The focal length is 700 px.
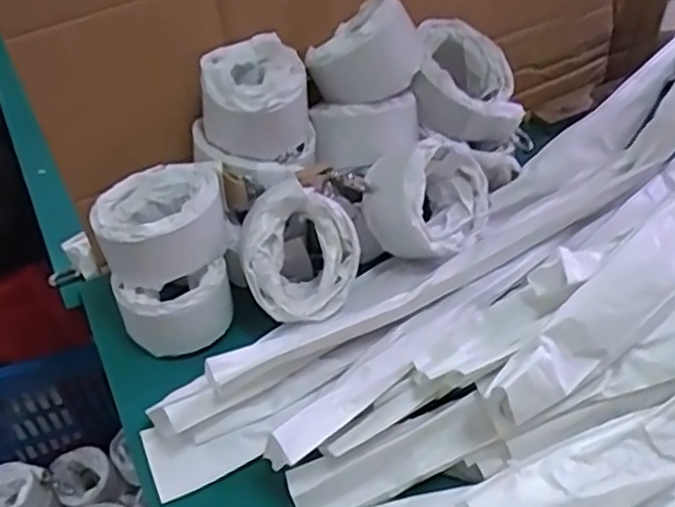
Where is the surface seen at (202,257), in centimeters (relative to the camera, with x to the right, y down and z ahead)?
(-10.1, 0.3, 52.2)

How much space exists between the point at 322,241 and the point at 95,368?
59.8 cm

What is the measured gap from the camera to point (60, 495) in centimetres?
104.4

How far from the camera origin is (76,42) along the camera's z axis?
56.5 centimetres

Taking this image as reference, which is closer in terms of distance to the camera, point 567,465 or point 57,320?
point 567,465

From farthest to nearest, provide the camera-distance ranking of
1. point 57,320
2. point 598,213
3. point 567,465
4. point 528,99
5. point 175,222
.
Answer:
point 57,320 > point 528,99 > point 598,213 > point 175,222 > point 567,465

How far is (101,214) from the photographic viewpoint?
52.2 cm

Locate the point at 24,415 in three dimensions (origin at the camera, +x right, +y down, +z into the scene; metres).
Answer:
(-0.468, 0.241, 1.015)

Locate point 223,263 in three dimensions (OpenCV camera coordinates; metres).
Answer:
(-0.088, 0.008, 0.535)

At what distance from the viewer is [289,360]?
473 mm

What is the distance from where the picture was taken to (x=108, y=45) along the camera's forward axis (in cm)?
58.2

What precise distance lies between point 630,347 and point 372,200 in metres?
0.22

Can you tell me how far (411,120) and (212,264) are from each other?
20.9 cm

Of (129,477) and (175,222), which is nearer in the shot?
(175,222)

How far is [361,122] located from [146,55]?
19.5cm

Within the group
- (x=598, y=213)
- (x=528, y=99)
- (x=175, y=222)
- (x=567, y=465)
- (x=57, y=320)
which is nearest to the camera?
(x=567, y=465)

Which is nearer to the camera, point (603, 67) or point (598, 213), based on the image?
point (598, 213)

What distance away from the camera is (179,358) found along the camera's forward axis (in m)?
0.54

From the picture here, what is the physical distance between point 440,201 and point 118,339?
29.4 cm

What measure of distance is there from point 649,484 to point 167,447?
30.3 cm

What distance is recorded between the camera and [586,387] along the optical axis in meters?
0.42

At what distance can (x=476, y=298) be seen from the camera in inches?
19.71

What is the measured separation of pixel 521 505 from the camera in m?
0.40
